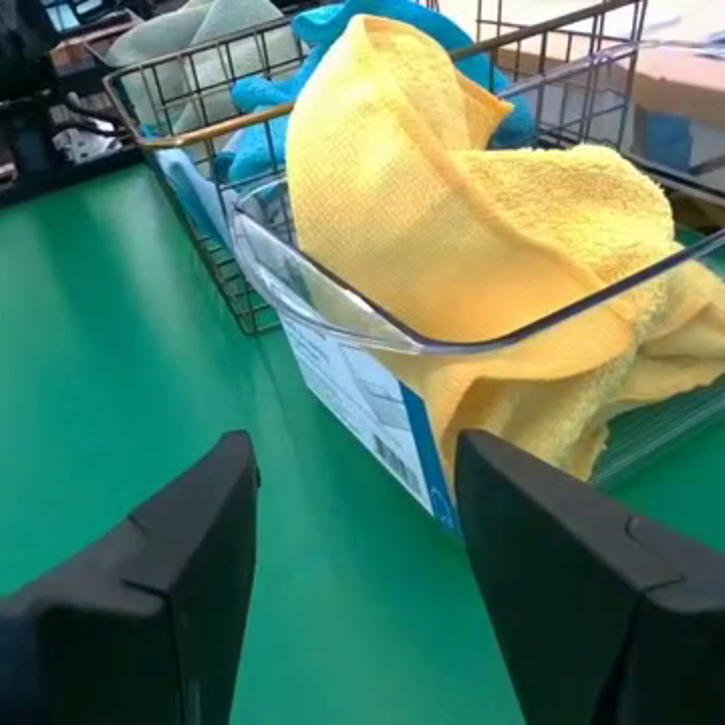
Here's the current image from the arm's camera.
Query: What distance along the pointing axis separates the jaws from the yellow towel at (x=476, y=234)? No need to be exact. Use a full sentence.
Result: Counting only the direction the gripper points, the yellow towel at (x=476, y=234) is ahead of the jaw tips by 11 cm.
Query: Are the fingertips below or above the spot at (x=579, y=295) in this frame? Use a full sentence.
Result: The fingertips appear below the spot at (x=579, y=295) in the frame.
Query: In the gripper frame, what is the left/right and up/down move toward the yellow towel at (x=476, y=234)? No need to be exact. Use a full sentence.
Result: In the gripper frame, pointing the fingers straight at the yellow towel at (x=476, y=234) calls for a shift of 5 cm to the right and 2 cm up.
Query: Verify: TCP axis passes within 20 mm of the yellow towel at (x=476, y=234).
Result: No
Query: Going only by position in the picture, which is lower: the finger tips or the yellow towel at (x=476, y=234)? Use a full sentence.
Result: The finger tips are lower in the picture.
